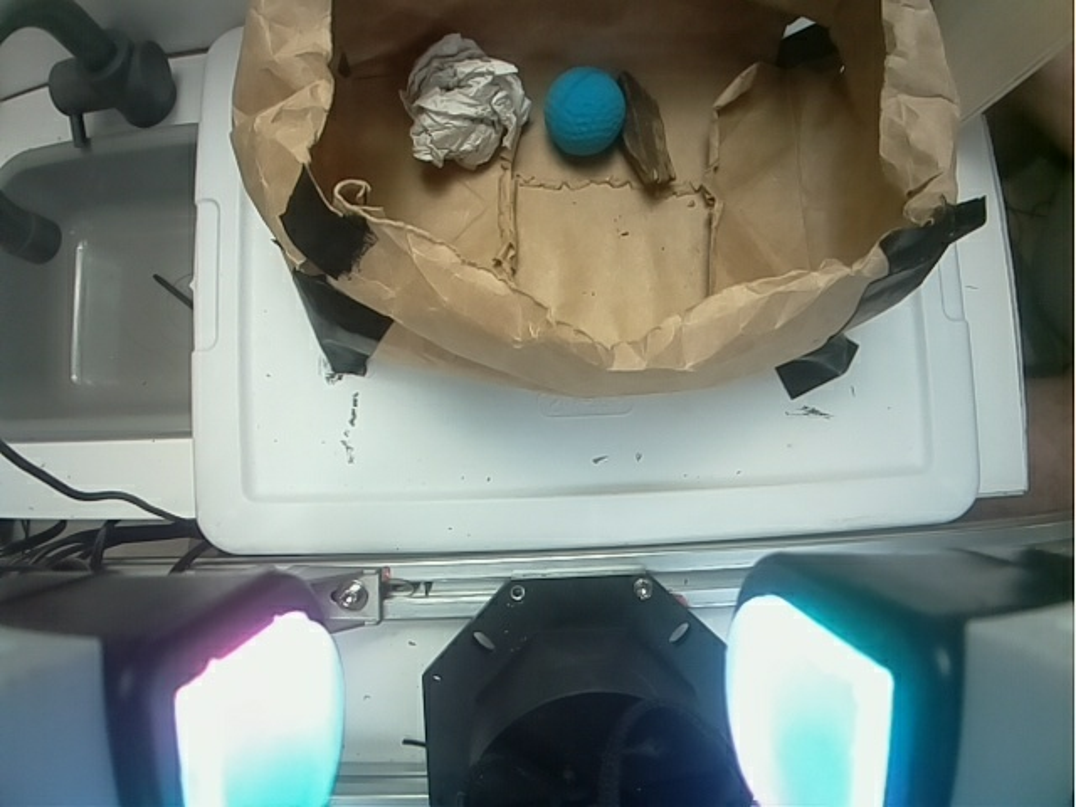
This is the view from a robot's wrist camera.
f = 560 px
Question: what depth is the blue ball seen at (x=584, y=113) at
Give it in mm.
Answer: About 263 mm from the camera.

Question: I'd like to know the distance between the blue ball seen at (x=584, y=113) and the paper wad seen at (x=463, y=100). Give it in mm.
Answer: Roughly 58 mm.

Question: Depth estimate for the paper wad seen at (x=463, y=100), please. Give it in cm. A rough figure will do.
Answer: The paper wad seen at (x=463, y=100) sits about 26 cm away.

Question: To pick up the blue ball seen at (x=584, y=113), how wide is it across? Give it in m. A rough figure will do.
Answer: Just about 0.04 m.

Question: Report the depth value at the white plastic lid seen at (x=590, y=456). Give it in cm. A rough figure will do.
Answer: 29 cm or so.

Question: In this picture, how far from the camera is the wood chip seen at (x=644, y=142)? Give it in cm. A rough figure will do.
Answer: About 28 cm.

